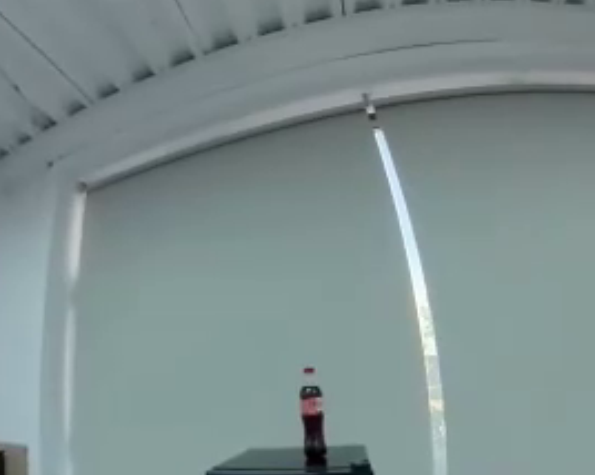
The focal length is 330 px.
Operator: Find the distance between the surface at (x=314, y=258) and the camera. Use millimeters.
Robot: 1409 mm
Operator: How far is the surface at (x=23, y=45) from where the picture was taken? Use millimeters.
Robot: 1260 mm
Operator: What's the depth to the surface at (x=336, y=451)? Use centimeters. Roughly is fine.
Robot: 78 cm
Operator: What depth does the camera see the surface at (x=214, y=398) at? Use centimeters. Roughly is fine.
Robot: 122 cm
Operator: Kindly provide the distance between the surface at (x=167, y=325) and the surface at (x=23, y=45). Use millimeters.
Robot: 1566 mm
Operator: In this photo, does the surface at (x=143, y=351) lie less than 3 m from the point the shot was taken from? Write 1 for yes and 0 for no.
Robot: 1
